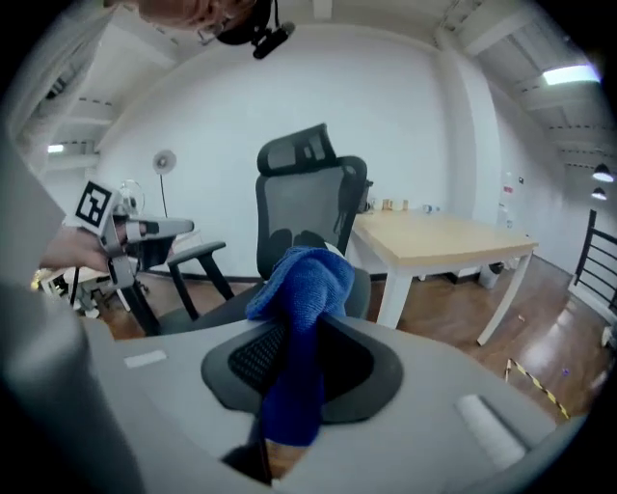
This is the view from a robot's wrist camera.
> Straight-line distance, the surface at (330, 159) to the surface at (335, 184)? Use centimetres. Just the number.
8.0
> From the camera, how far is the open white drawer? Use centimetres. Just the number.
not found
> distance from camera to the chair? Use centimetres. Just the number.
48.0
